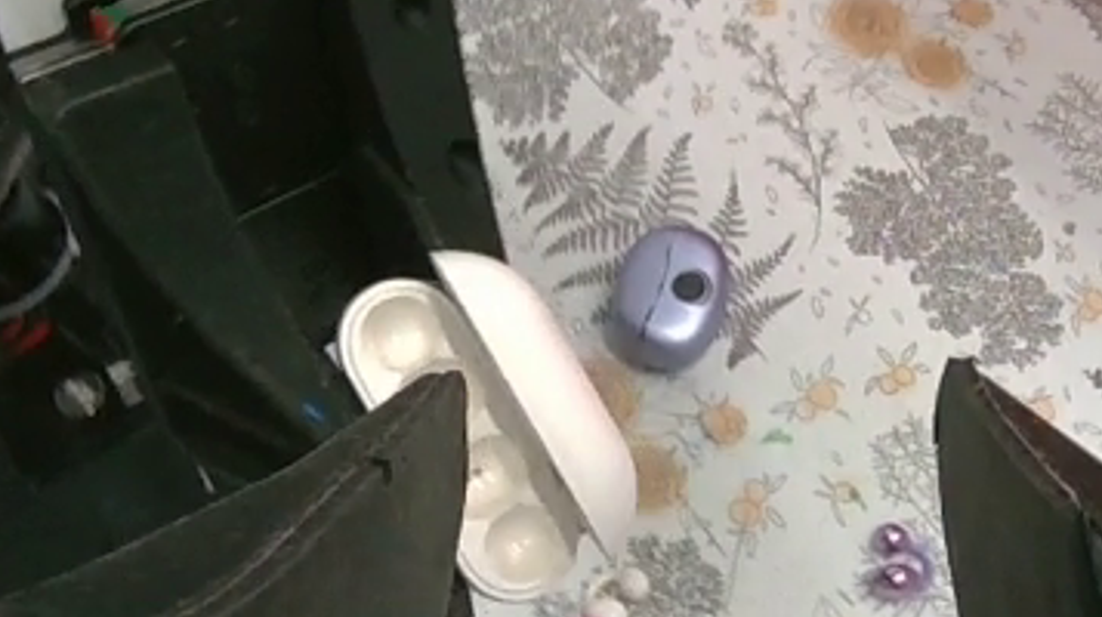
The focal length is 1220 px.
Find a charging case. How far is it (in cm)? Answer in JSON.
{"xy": [551, 479], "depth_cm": 22.6}
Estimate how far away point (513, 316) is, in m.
0.225
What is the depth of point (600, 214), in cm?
55.9
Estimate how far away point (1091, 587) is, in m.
0.088
